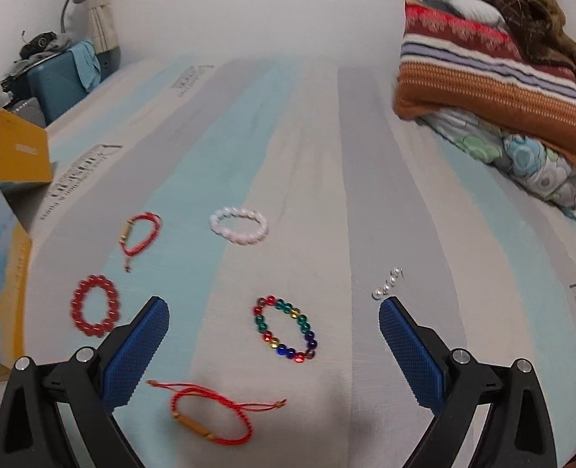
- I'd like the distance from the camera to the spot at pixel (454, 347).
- 9.3 inches
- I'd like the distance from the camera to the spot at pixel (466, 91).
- 19.7 inches
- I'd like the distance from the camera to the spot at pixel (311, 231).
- 13.4 inches
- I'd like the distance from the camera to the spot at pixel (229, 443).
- 6.5 inches
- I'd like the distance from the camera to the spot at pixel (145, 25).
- 30.6 inches
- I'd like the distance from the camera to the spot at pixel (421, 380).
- 2.8 inches
